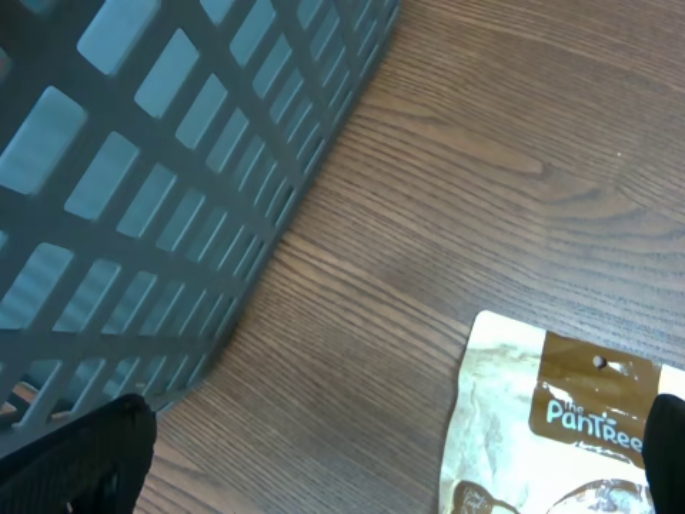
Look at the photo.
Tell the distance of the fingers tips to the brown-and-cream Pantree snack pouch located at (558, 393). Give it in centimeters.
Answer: 20.0cm
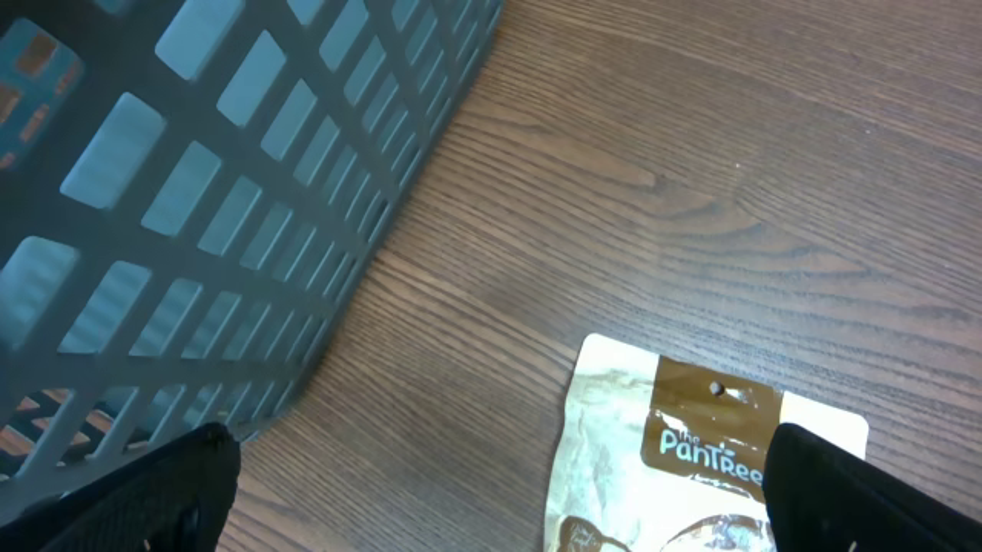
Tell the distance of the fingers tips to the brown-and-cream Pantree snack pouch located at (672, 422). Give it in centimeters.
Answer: 20.0cm
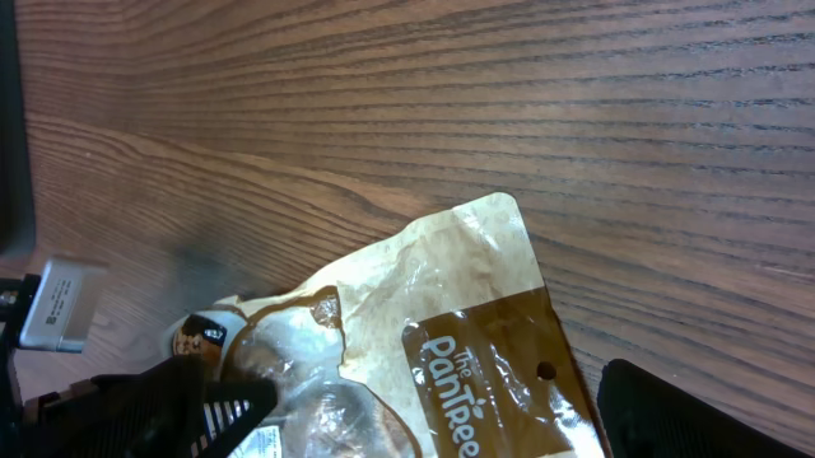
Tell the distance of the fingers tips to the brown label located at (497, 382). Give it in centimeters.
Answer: 10.0cm
